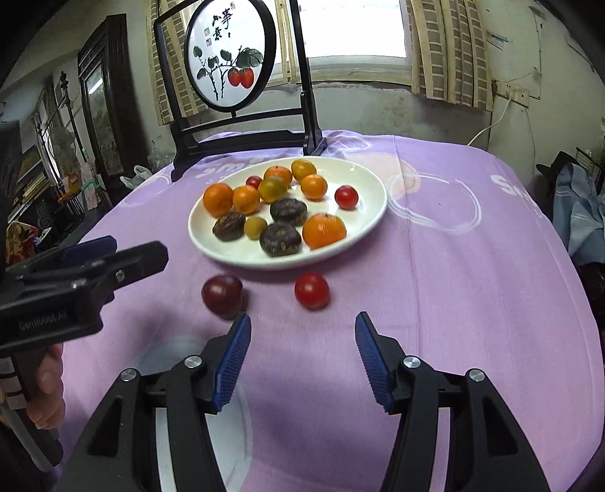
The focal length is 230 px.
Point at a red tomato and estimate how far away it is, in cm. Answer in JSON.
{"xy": [312, 291], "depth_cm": 18.9}
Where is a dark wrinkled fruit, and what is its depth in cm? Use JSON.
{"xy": [280, 240], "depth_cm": 22.8}
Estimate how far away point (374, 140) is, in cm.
45.3
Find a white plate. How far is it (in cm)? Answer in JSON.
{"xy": [345, 170], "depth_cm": 33.7}
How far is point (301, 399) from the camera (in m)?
0.146
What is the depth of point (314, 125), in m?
0.398
